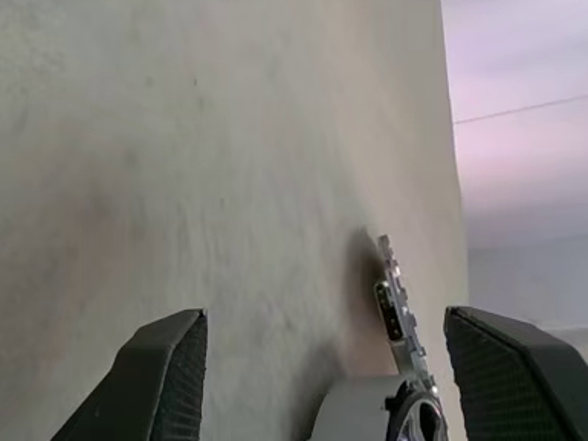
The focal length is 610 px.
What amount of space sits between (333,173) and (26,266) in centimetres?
15.7

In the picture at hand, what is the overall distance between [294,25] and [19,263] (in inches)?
6.10

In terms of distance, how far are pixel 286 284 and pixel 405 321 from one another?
82mm

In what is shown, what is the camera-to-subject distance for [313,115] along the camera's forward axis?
0.228 meters

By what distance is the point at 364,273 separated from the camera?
26.1 centimetres

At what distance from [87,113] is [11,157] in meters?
0.022

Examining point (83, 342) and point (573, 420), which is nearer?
point (573, 420)

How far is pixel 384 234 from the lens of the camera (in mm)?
295

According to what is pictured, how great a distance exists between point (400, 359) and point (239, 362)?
0.114 metres

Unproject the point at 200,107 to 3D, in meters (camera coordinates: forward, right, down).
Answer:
(0.153, -0.024, -0.028)

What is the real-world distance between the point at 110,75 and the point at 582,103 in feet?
3.150

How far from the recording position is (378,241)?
0.271 metres

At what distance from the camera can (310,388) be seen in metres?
0.191

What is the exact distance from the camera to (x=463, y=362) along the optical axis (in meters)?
0.100

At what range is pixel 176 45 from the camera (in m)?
0.147

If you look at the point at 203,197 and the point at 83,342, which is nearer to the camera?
the point at 83,342

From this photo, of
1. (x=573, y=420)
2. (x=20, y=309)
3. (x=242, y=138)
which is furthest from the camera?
(x=242, y=138)

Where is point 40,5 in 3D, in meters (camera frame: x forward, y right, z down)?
(0.109, -0.046, -0.039)

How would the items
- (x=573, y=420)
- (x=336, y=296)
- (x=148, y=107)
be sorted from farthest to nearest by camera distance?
(x=336, y=296) > (x=148, y=107) > (x=573, y=420)

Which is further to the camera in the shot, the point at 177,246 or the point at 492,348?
the point at 177,246

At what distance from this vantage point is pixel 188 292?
13.5cm

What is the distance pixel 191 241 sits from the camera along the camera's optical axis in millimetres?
140

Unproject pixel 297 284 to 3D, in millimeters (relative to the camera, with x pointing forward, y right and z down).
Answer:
(193, 1, 21)
